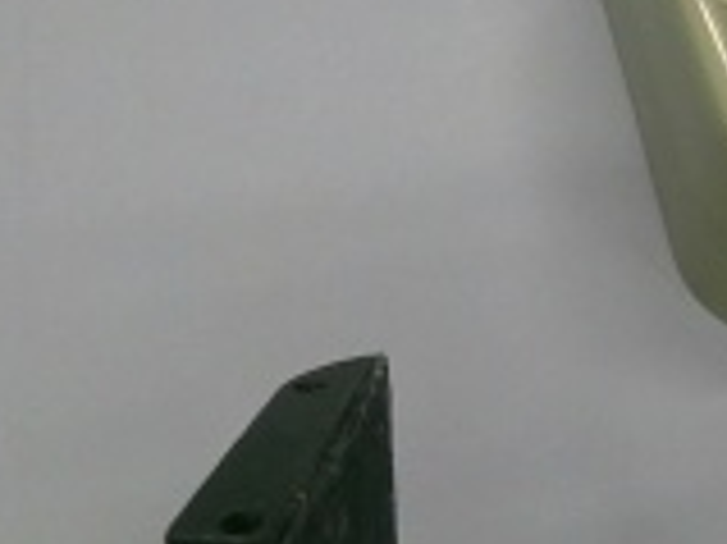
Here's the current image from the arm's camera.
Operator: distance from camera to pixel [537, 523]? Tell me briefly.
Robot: From the lens, pixel [537, 523] is about 13.5 centimeters away.
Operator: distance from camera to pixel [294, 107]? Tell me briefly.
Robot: From the lens, pixel [294, 107] is about 19.4 centimeters away.
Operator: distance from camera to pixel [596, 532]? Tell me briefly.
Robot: From the lens, pixel [596, 532] is about 13.3 centimeters away.
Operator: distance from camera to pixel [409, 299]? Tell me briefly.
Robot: From the lens, pixel [409, 299] is about 16.2 centimeters away.
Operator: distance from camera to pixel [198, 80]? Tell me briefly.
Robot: From the lens, pixel [198, 80] is about 20.1 centimeters away.
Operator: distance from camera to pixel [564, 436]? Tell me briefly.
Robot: From the lens, pixel [564, 436] is about 14.3 centimeters away.
